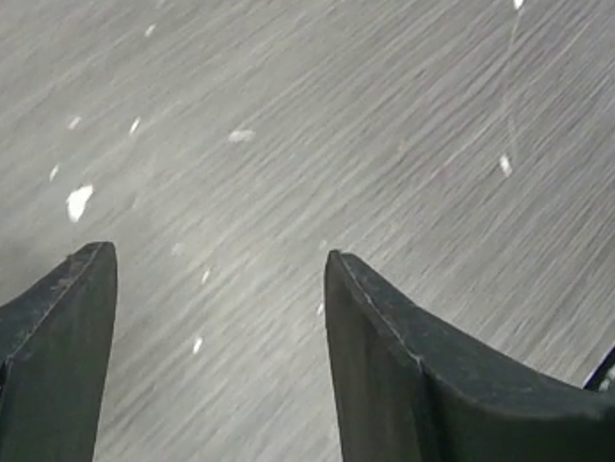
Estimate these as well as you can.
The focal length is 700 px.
1. Any idea how far the point at 503,96 is from the point at 22,414? (Unit: inches) Tell me briefly.
11.0 inches
2. what is distance of the point at 612,223 to the camera
(Unit: inches) Tell me briefly.
Looks like 13.4 inches.
3. Measure the straight-line distance from the point at 612,223 to the point at 287,70. (Unit: inches) Tell me briefly.
About 6.9 inches.
4. Is the separation between the point at 287,70 and the camera under 8 inches? Reply YES or NO.
NO
5. Has the point at 503,96 got more than 20 inches of space between it and the camera? Reply YES or NO.
NO
